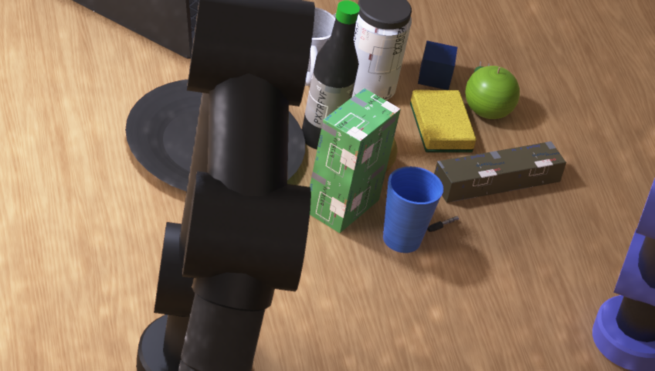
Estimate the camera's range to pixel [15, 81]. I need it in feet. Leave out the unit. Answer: 9.3
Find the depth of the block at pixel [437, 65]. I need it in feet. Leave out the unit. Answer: 9.7
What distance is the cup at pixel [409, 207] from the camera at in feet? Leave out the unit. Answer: 8.7
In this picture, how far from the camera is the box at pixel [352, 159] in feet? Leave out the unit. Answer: 8.6
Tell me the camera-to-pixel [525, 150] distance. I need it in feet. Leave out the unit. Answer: 9.3
